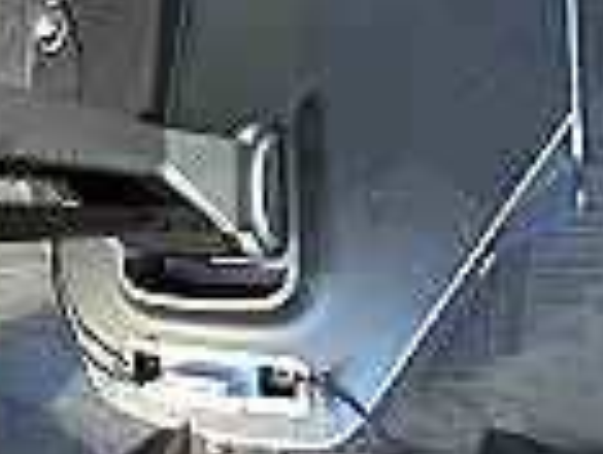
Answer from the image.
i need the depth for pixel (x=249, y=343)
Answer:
453 millimetres
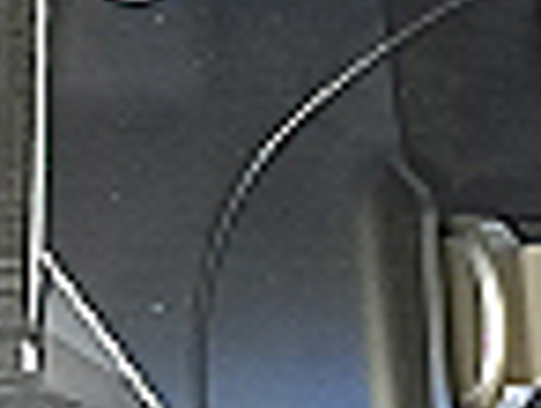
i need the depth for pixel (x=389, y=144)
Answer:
463 millimetres
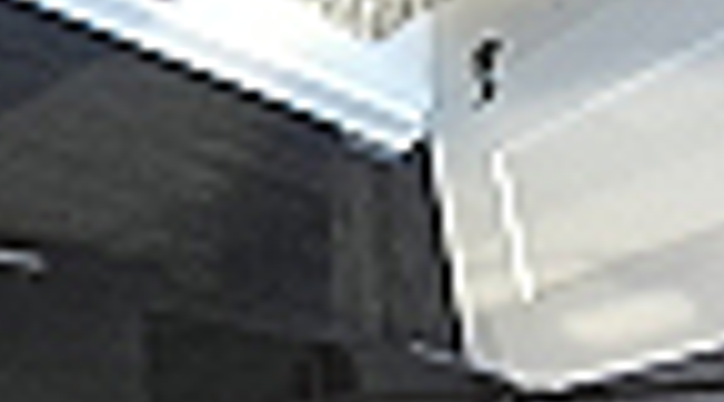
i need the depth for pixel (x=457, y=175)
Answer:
1158 millimetres
